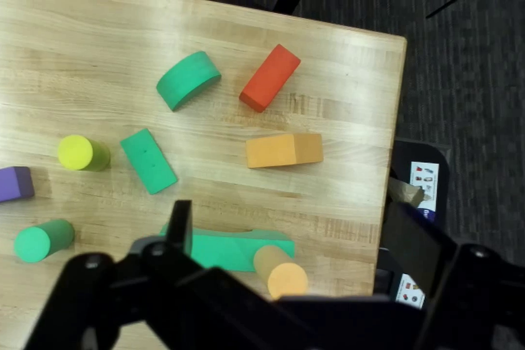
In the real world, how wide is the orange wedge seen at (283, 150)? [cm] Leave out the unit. 3.8
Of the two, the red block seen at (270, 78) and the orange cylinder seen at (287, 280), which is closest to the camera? orange cylinder
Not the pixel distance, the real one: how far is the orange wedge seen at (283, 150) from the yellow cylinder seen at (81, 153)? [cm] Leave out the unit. 23.1
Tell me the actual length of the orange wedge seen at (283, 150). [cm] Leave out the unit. 10.0
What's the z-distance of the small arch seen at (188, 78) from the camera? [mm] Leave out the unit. 423
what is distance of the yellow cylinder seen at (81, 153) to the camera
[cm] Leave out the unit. 38.5
